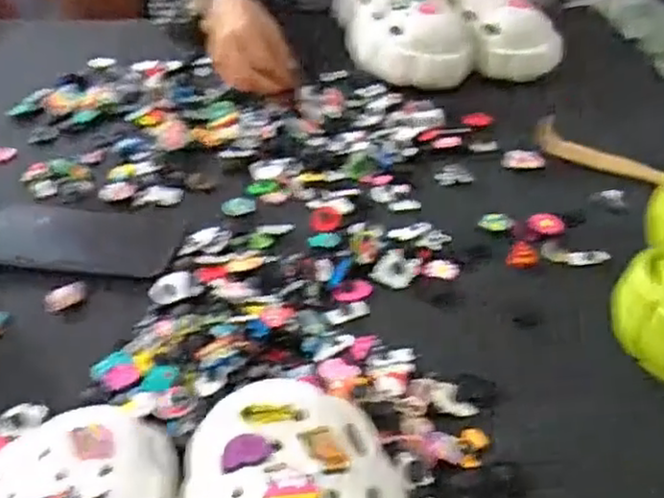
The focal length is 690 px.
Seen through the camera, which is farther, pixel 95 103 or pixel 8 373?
pixel 95 103

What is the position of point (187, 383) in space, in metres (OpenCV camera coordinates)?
(-0.101, 0.095, 0.492)

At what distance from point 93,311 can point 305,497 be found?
0.304 metres

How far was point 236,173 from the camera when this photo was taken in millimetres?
713

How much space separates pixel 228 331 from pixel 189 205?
7.79 inches

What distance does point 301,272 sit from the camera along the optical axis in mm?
581

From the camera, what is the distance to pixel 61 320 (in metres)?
0.571

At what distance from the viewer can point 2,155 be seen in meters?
0.740

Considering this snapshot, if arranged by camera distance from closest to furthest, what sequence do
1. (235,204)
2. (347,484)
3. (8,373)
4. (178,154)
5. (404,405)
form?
1. (347,484)
2. (404,405)
3. (8,373)
4. (235,204)
5. (178,154)

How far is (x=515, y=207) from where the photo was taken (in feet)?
2.202

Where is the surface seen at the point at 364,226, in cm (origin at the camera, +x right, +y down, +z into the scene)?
(3.0, -2.0, 64.1)

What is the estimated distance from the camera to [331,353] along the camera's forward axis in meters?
0.512

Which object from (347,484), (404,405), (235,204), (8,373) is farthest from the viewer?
(235,204)

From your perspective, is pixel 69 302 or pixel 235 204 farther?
pixel 235 204

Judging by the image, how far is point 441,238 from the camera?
61.8cm

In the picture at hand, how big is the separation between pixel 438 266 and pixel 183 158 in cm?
29.5

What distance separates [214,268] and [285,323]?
0.312 ft

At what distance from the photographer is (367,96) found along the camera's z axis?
818mm

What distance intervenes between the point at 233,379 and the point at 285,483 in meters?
0.158

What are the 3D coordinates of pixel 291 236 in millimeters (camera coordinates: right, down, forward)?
(-36, -11, 627)

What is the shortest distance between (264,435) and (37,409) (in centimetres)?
20.6

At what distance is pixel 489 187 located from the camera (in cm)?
69.2

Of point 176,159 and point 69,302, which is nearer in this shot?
point 69,302
